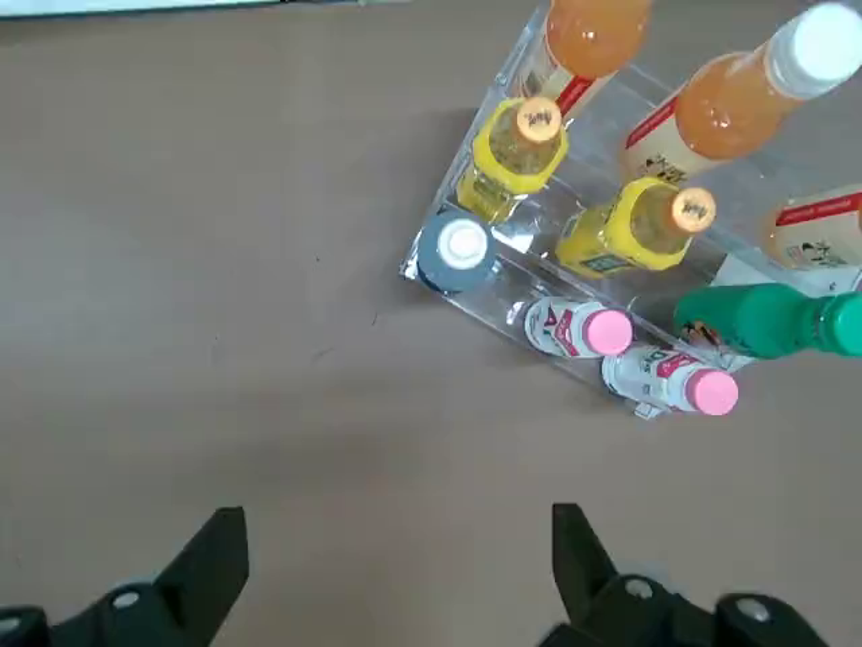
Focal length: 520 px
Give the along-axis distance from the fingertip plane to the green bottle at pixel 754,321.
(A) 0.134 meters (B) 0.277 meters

B

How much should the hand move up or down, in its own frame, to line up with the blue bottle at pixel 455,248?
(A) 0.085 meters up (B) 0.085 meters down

A

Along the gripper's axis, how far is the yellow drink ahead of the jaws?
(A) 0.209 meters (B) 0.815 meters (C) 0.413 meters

A

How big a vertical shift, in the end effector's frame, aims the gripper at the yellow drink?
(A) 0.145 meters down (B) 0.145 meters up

B

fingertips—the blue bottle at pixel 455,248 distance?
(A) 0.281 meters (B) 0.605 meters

A

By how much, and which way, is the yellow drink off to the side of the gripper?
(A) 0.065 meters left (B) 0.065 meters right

B

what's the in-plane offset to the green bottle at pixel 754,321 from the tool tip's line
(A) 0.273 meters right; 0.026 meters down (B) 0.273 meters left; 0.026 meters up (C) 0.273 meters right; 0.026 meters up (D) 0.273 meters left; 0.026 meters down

C

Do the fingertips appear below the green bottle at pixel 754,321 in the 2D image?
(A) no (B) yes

B

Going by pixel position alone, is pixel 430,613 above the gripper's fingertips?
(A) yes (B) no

B

